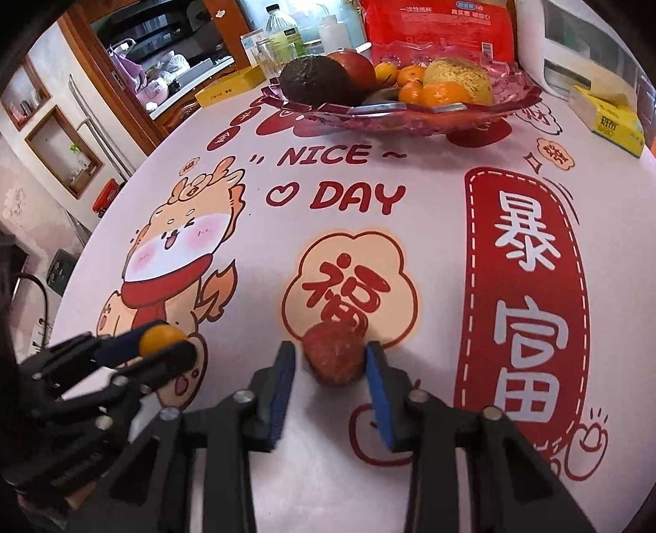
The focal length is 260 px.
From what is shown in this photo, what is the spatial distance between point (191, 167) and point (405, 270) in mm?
326

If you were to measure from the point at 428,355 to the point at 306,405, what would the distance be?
0.068 meters

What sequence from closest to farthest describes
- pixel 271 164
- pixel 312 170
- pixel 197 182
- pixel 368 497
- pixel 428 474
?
pixel 428 474
pixel 368 497
pixel 312 170
pixel 271 164
pixel 197 182

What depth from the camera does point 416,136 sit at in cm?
21.0

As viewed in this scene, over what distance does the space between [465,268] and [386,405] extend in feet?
0.319

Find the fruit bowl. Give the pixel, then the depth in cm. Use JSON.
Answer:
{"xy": [411, 112], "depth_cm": 11.6}

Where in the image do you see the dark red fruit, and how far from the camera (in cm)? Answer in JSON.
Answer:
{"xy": [334, 355], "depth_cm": 10.4}

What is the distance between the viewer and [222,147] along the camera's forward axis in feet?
1.002

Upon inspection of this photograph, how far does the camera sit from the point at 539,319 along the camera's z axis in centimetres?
10.5

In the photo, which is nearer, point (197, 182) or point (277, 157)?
point (277, 157)

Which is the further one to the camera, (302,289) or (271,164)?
(271,164)

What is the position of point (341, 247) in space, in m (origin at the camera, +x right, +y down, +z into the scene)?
(0.008, -0.013, 0.164)

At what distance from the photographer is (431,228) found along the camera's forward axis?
154mm

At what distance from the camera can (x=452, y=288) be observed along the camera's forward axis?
0.130 m

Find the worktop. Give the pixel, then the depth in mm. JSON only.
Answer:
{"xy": [432, 182], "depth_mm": 174}

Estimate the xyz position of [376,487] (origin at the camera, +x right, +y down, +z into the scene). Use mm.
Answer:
(24, 107, 86)

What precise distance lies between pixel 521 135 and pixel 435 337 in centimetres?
24.3

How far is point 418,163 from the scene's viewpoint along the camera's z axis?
18.9 centimetres

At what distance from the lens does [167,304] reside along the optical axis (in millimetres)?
181

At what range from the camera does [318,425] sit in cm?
11.1
